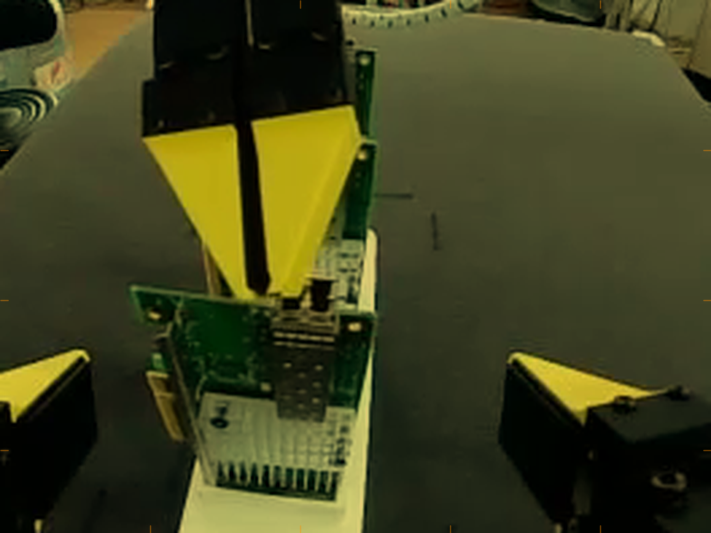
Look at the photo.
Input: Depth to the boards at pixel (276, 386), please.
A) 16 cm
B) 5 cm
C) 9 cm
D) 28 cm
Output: A
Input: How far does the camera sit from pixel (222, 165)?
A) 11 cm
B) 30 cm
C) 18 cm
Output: A
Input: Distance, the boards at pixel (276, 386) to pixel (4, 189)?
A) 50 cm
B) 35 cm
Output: B
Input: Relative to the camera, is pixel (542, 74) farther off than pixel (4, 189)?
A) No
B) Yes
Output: B
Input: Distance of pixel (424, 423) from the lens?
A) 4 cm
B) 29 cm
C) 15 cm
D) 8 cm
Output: B
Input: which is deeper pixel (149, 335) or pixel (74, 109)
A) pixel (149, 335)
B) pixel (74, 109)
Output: B
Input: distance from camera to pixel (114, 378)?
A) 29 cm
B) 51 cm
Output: A
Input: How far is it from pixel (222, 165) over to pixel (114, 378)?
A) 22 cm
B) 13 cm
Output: A
